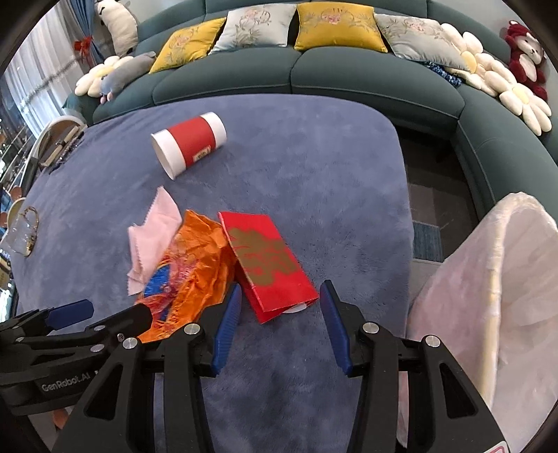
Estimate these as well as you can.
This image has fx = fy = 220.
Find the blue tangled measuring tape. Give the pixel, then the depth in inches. I'd need a view that shows the blue tangled measuring tape, and this one doesn't.
How far off is the red envelope from whoever took this picture? 6.2 in.
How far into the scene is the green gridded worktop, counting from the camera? I can't find the green gridded worktop in this picture.
